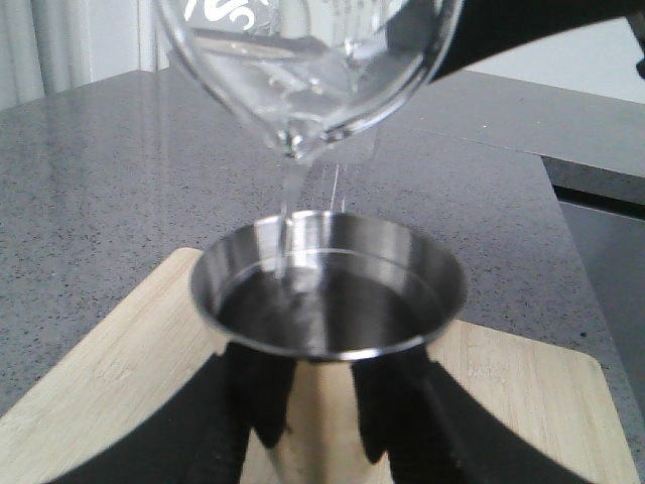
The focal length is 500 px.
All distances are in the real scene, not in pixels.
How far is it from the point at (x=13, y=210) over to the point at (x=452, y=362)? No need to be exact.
34 cm
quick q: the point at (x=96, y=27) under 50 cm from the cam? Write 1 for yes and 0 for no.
0
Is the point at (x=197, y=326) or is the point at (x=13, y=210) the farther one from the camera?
the point at (x=13, y=210)
